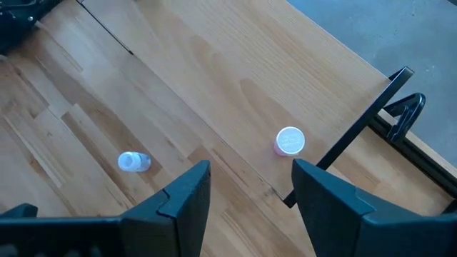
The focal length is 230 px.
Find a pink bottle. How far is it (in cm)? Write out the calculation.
Pixel: (289, 142)
Opposite edges: (274, 141), (305, 141)
Size in pixels = 305 - 274 = 31 px
True size ~ 2.9 cm
Distance from the camera = focal length * true size / size in pixels = 230 * 2.9 / 31 = 21.5 cm
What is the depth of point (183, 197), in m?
0.068
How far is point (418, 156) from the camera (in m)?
0.394
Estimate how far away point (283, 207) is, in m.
0.408
